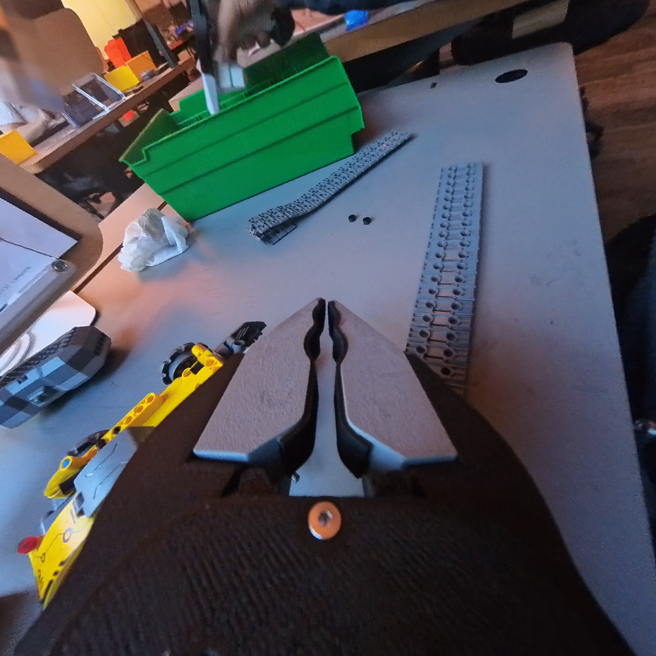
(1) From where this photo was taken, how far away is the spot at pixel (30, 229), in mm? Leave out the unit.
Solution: 275
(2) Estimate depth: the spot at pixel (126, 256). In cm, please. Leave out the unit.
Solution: 35.6
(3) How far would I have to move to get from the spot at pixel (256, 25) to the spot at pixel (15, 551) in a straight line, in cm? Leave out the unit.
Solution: 57.3
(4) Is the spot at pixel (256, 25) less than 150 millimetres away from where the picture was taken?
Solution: no
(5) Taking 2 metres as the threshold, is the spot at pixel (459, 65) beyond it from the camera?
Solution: no
